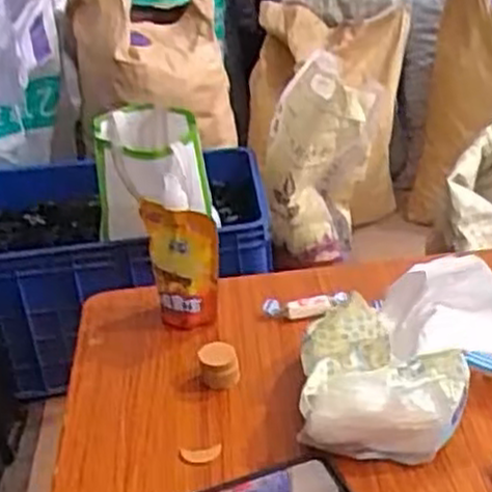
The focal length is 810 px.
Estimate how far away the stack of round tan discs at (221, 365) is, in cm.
57.0
